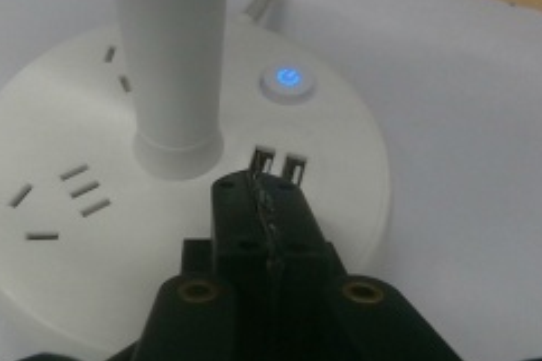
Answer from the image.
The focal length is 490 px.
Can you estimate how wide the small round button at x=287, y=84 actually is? 16 millimetres.
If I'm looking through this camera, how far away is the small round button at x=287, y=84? 145 millimetres.
